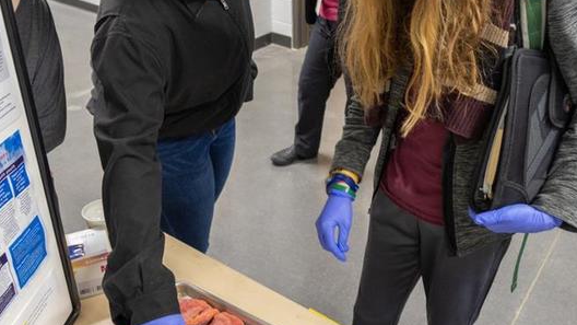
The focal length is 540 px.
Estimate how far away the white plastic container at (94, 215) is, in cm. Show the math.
Opposite edges: (95, 200), (95, 228)
Physical size: about 5.7 cm
Size in the image = 228 - 200 = 28 px
Depth = focal length * physical size / size in the image = 540 * 5.7 / 28 = 109.9 cm
